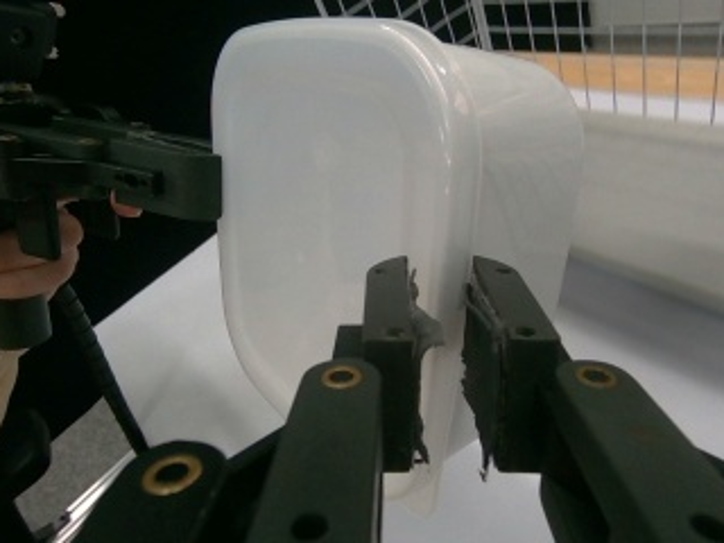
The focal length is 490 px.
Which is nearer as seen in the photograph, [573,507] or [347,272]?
[573,507]

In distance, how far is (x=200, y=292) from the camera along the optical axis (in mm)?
485

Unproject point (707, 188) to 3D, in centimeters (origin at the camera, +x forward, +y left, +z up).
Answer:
(30.8, -22.8, 5.5)

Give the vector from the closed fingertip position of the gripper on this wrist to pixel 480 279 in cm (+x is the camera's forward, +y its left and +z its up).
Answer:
(-1.6, -0.7, 0.7)

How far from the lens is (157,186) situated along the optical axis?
17.5 cm

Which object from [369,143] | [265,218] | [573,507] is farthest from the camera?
[265,218]

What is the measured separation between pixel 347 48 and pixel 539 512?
229 millimetres

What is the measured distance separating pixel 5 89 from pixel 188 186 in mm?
104

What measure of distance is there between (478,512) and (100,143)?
239 millimetres

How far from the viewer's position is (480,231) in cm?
11.5

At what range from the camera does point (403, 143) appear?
104 millimetres

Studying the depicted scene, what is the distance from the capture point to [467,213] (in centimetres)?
9.9

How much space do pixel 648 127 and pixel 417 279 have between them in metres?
0.361

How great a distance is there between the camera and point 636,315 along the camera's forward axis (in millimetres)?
284

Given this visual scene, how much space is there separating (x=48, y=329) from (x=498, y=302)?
24.0 centimetres

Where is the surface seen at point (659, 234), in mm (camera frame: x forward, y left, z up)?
(299, -190, 24)

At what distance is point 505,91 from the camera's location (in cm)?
11.9

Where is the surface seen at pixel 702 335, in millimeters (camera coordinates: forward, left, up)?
(258, -189, -36)

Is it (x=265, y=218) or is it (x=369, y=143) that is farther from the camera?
(x=265, y=218)

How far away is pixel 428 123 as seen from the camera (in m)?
0.097

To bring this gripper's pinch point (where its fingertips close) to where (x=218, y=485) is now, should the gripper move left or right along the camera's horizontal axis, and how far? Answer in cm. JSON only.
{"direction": "left", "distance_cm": 3.2}

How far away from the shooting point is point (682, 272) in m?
0.275

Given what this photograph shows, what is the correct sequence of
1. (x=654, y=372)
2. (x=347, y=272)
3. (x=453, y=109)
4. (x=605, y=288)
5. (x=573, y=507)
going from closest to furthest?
(x=573, y=507) < (x=453, y=109) < (x=347, y=272) < (x=654, y=372) < (x=605, y=288)

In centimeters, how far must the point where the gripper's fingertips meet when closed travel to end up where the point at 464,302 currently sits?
1.2

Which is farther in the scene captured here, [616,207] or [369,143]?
[616,207]

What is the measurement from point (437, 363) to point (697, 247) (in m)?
0.258

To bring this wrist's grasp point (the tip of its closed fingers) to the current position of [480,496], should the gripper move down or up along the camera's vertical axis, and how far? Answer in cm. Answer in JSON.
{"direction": "down", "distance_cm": 11.0}
